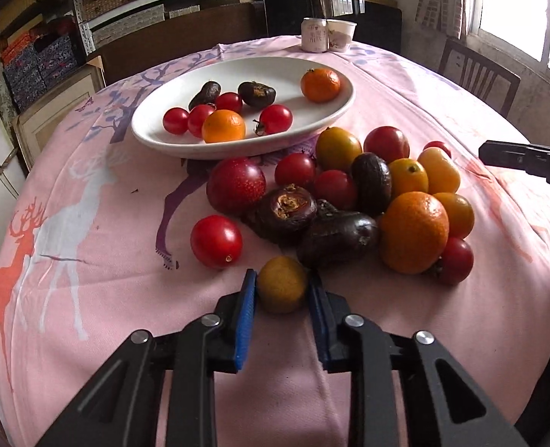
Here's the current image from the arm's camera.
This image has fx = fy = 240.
foreground pick, pixel x=275, y=177 vs the small yellow-green fruit at pixel x=282, y=283 = small yellow-green fruit at pixel x=282, y=283
pixel x=401, y=197 camera range (inches) = 4.6
lens-to-pixel x=451, y=106 distance (inches) = 10.8
pixel x=382, y=281/pixel x=188, y=328 closer to camera = pixel x=188, y=328
farther target (pixel x=151, y=343, pixel x=329, y=109) = pixel x=329, y=109
